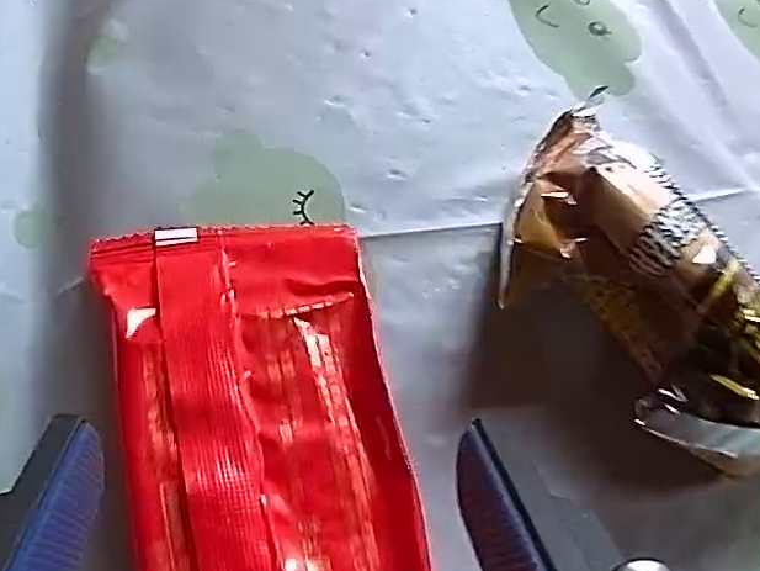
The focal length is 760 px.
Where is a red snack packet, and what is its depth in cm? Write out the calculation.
Pixel: (277, 530)
Opposite edges: (128, 497), (409, 467)
Size in pixels = √((409 − 128)² + (497 − 467)²) = 283 px
Physical size ≈ 5.3 cm
Distance = focal length × physical size / size in pixels = 760 × 5.3 / 283 = 14.2 cm
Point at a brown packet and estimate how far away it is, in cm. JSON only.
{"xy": [742, 380], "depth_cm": 13.2}
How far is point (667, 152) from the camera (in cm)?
20.4
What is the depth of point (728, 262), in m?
0.14
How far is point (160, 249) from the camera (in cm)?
17.3
